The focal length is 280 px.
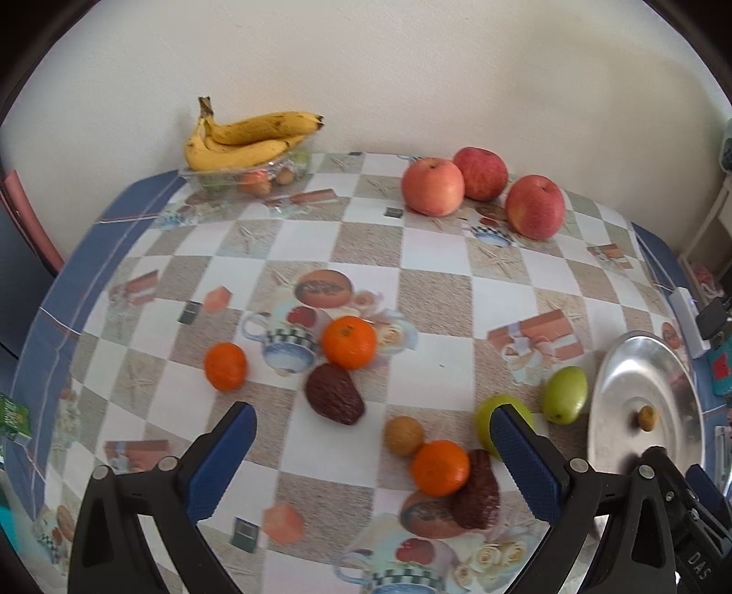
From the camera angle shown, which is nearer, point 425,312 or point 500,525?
point 500,525

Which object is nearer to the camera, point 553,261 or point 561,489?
point 561,489

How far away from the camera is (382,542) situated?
0.14 metres

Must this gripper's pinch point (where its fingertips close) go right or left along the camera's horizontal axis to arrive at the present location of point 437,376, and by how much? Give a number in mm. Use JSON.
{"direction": "right", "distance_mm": 50}

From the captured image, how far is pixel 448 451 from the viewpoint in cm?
14.8

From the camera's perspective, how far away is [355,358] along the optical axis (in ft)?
0.61

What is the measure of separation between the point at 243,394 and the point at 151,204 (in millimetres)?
421

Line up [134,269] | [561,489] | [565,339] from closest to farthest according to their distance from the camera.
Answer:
1. [561,489]
2. [565,339]
3. [134,269]

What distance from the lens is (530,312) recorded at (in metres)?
0.23

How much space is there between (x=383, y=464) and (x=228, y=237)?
0.910ft

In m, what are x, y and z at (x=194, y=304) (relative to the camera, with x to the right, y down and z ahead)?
(-0.171, -0.017, 0.234)

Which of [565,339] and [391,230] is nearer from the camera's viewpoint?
[565,339]

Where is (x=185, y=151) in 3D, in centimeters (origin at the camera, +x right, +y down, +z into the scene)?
(-26.6, -24.7, 28.5)

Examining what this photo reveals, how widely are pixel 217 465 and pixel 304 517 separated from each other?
11.4 centimetres

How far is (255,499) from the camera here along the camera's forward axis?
152 mm

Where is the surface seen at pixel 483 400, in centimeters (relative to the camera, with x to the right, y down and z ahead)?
(8.5, 5.9, 19.4)

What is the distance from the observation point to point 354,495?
0.517ft

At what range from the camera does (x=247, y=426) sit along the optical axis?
0.10 meters

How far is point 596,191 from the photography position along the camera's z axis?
33.7cm

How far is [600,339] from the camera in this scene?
0.21 metres

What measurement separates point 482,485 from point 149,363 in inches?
11.30

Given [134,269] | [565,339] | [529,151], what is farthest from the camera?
[529,151]

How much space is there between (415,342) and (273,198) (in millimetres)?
258

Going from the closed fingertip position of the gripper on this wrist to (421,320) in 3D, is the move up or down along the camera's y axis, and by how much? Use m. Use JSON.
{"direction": "up", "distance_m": 0.035}

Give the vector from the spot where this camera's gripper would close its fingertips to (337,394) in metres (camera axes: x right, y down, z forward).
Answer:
(-0.020, 0.010, 0.038)

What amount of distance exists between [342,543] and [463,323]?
0.625 feet

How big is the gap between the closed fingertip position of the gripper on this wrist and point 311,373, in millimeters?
58
